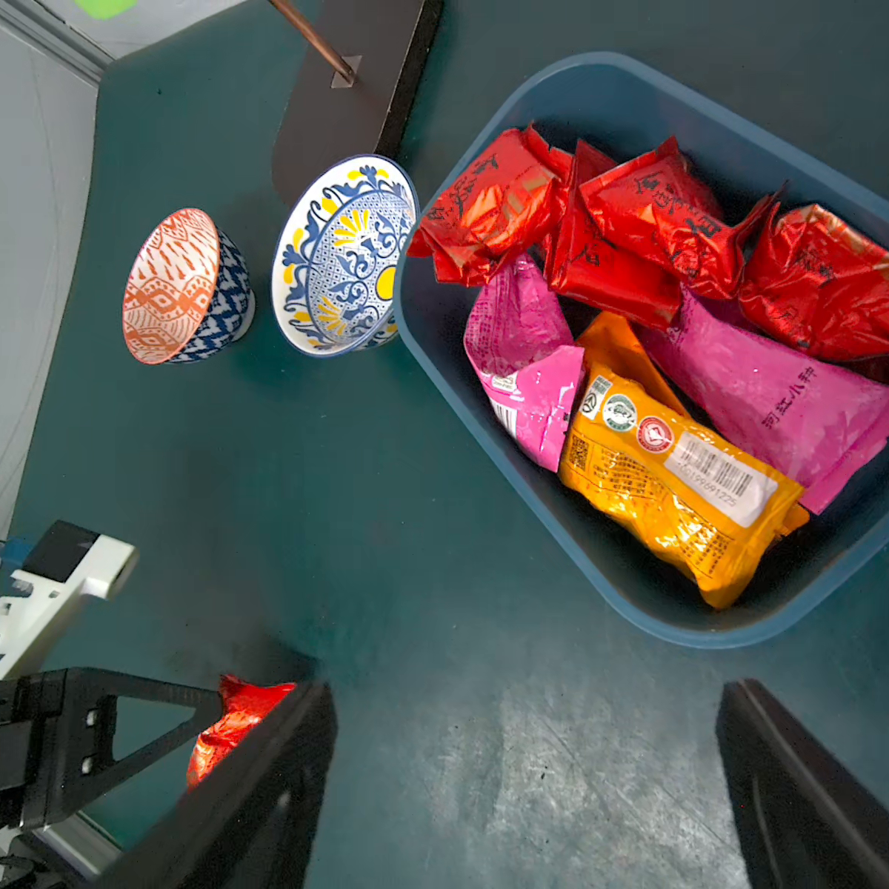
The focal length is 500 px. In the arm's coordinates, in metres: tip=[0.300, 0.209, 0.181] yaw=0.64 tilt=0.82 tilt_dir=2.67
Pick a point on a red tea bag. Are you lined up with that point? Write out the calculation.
Red tea bag: pixel (651, 208)
Spot straight below the gripper: (654, 634)
Error right in the picture ≈ 0.023 m
Error up in the picture ≈ 0.168 m
Picture right, in the arm's axes = (cos(yaw), sin(yaw)) = (cos(0.64), sin(0.64)) = (0.802, 0.597)
Picture up, in the arm's axes = (-sin(yaw), cos(yaw)) = (-0.597, 0.802)
Move = error right × picture right + error up × picture up = 0.023 × (0.802, 0.597) + 0.168 × (-0.597, 0.802) = (-0.082, 0.148) m
Target = tip + move = (0.300, 0.209) + (-0.082, 0.148) = (0.218, 0.357) m
Distance to move = √((-0.082)² + 0.148²) = 0.169 m
Lined up (within 0.02 m)? 0.169 ≥ 0.02, so no
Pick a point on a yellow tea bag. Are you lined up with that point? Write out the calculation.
Yellow tea bag: pixel (705, 504)
Spot straight below the gripper: (654, 634)
Error right in the picture ≈ 0.033 m
Error up in the picture ≈ 0.051 m
Picture right, in the arm's axes = (cos(yaw), sin(yaw)) = (cos(0.64), sin(0.64)) = (0.802, 0.597)
Picture up, in the arm's axes = (-sin(yaw), cos(yaw)) = (-0.597, 0.802)
Move = error right × picture right + error up × picture up = 0.033 × (0.802, 0.597) + 0.051 × (-0.597, 0.802) = (-0.004, 0.061) m
Target = tip + move = (0.300, 0.209) + (-0.004, 0.061) = (0.296, 0.270) m
Distance to move = √((-0.004)² + 0.061²) = 0.061 m
Lined up (within 0.02 m)? 0.061 ≥ 0.02, so no
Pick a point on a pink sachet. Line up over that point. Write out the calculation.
Pink sachet: pixel (527, 359)
Spot straight below the gripper: (654, 634)
Error right in the picture ≈ -0.043 m
Error up in the picture ≈ 0.123 m
Picture right, in the arm's axes = (cos(yaw), sin(yaw)) = (cos(0.64), sin(0.64)) = (0.802, 0.597)
Picture up, in the arm's axes = (-sin(yaw), cos(yaw)) = (-0.597, 0.802)
Move = error right × picture right + error up × picture up = -0.043 × (0.802, 0.597) + 0.123 × (-0.597, 0.802) = (-0.108, 0.073) m
Target = tip + move = (0.300, 0.209) + (-0.108, 0.073) = (0.192, 0.282) m
Distance to move = √((-0.108)² + 0.073²) = 0.130 m
Lined up before the move (within 0.02 m)? 0.130 ≥ 0.02, so no
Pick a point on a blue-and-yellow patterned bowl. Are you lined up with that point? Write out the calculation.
Blue-and-yellow patterned bowl: pixel (355, 214)
Spot straight below the gripper: (654, 634)
Error right in the picture ≈ -0.172 m
Error up in the picture ≈ 0.249 m
Picture right, in the arm's axes = (cos(yaw), sin(yaw)) = (cos(0.64), sin(0.64)) = (0.802, 0.597)
Picture up, in the arm's axes = (-sin(yaw), cos(yaw)) = (-0.597, 0.802)
Move = error right × picture right + error up × picture up = -0.172 × (0.802, 0.597) + 0.249 × (-0.597, 0.802) = (-0.287, 0.097) m
Target = tip + move = (0.300, 0.209) + (-0.287, 0.097) = (0.013, 0.306) m
Distance to move = √((-0.287)² + 0.097²) = 0.303 m
Lined up (within 0.02 m)? 0.303 ≥ 0.02, so no
